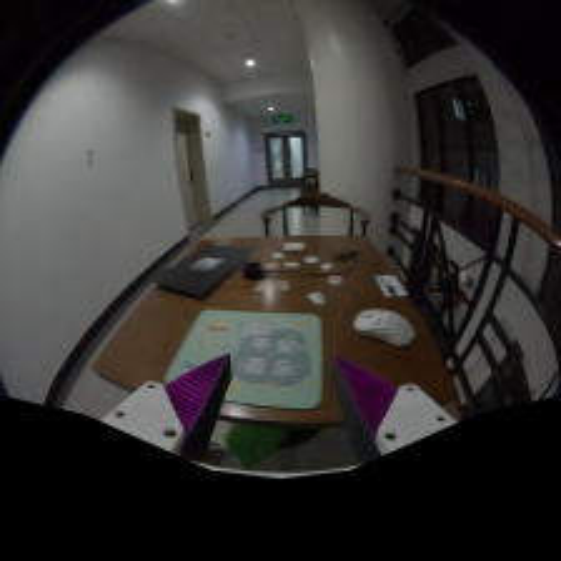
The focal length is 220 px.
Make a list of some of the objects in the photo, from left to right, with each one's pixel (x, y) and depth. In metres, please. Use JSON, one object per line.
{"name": "small white object", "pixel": [146, 414], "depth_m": 0.064}
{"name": "black laptop", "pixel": [199, 274], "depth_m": 0.618}
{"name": "small black box", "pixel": [251, 271], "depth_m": 0.589}
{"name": "green mouse pad", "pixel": [276, 359], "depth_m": 0.357}
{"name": "wooden chair", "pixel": [309, 184], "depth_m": 4.383}
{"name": "wooden chair", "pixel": [311, 199], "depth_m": 1.439}
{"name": "small white object", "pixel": [316, 299], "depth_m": 0.502}
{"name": "small white object", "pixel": [381, 281], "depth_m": 0.547}
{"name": "white computer mouse", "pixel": [389, 326], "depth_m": 0.354}
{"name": "small white object", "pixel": [411, 414], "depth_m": 0.067}

